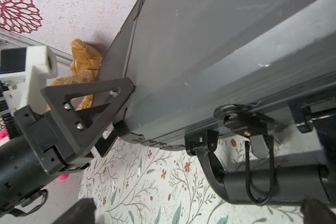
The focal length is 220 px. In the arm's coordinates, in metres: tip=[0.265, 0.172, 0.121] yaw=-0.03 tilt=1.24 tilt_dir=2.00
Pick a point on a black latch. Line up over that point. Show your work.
Black latch: at (243, 121)
Where the gripper would land: (322, 220)
Error right in the picture: about -0.014 m
Error up in the picture: about 0.060 m
Picture right, in the arm's axes = (cos(yaw), sin(yaw)) = (cos(-0.03), sin(-0.03)) = (1.000, -0.030)
Picture up, in the arm's axes = (-sin(yaw), cos(yaw)) = (0.030, 1.000)
Move = error right * picture right + error up * picture up = -0.014 * (1.000, -0.030) + 0.060 * (0.030, 1.000) = (-0.012, 0.060) m
New position = tip + move = (0.265, 0.172) + (-0.012, 0.060) = (0.253, 0.232) m
Distance to move = sqrt((-0.012)^2 + 0.060^2) = 0.061 m
Lined up before moving (within 0.02 m)? 0.061 >= 0.02, so no
